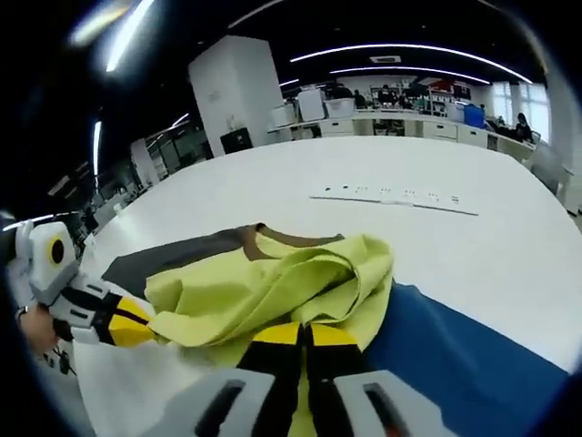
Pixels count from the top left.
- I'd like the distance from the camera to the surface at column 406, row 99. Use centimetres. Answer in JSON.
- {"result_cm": 362}
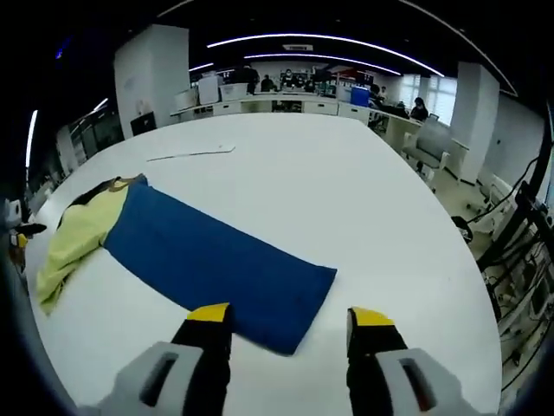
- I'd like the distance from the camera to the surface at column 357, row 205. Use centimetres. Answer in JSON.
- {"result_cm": 23}
